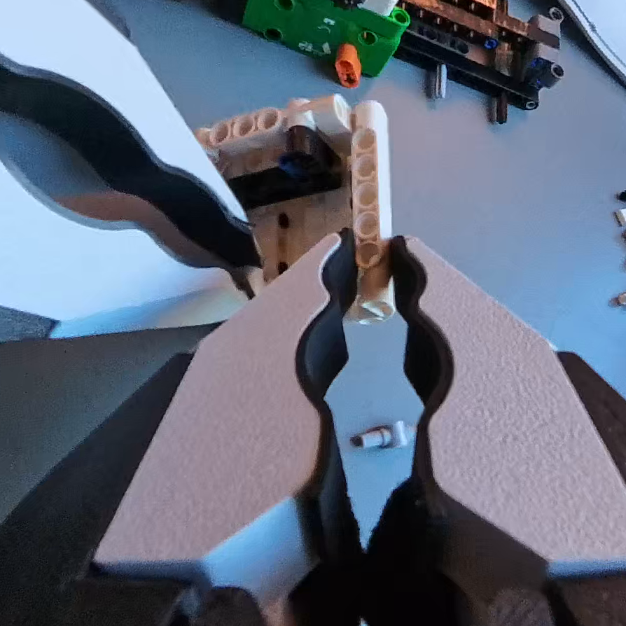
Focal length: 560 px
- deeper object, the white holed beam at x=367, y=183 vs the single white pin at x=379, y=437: The single white pin.
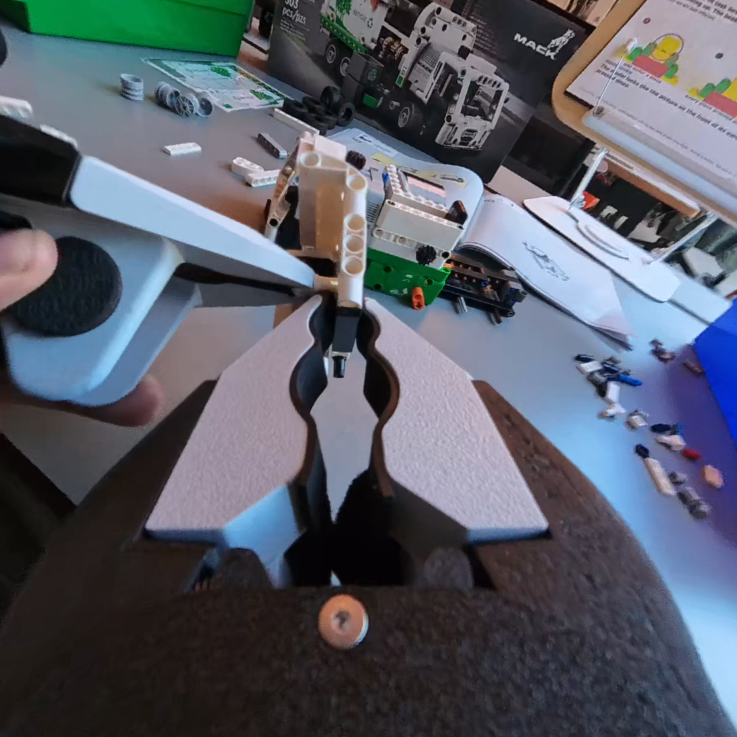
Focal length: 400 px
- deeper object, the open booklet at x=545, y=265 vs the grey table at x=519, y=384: The open booklet.
